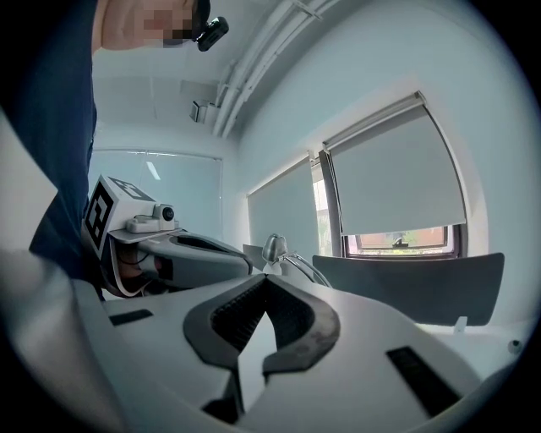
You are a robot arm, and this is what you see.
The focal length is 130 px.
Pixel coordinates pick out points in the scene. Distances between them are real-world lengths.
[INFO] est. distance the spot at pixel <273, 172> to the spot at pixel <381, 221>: 100 cm
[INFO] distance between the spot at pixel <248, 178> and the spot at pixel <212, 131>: 108 cm
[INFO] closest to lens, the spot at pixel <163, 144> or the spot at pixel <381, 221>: the spot at pixel <381, 221>
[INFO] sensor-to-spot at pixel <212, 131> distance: 170 cm
